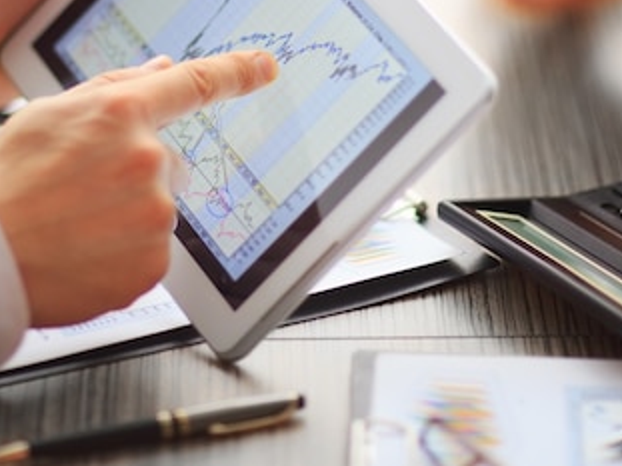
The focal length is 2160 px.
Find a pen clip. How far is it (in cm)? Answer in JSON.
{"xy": [251, 423], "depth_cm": 100.3}
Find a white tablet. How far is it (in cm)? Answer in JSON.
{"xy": [279, 135], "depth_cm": 106.7}
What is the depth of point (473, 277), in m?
1.11
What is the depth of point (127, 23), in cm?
117.4
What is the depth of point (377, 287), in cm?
110.5
